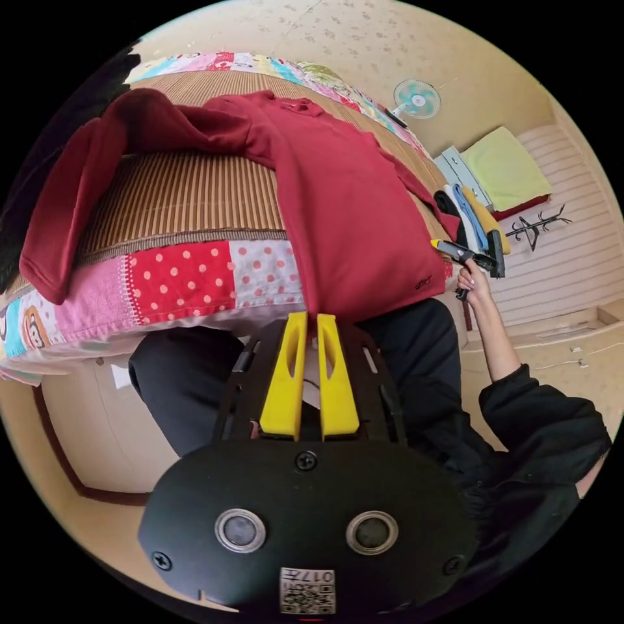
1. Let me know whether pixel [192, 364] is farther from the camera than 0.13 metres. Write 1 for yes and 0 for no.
1
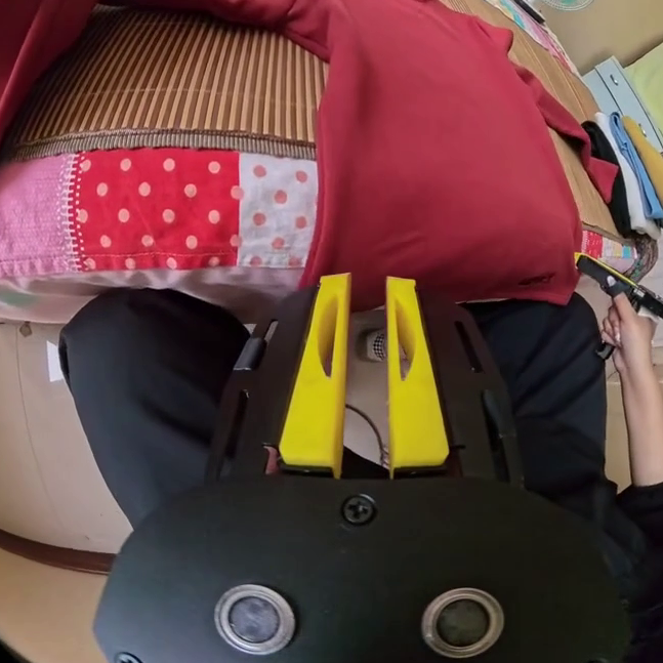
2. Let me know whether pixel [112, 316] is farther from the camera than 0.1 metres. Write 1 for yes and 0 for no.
1
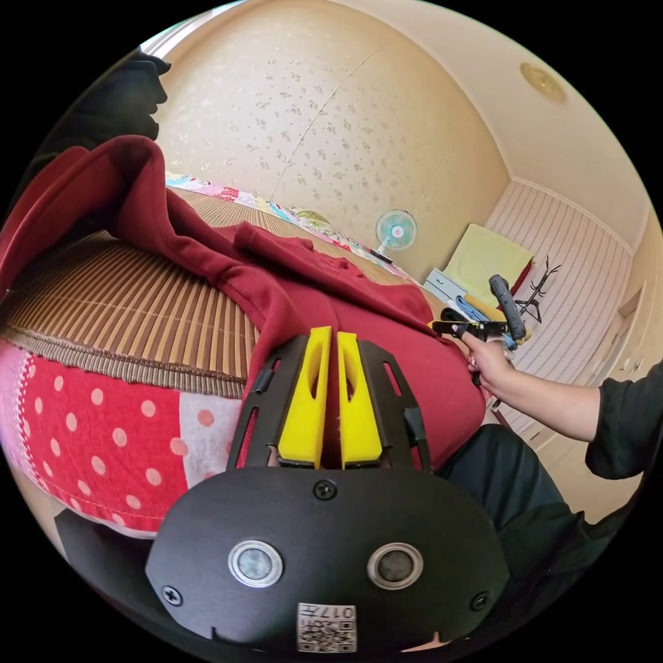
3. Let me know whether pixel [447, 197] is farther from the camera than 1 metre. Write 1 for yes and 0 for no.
1
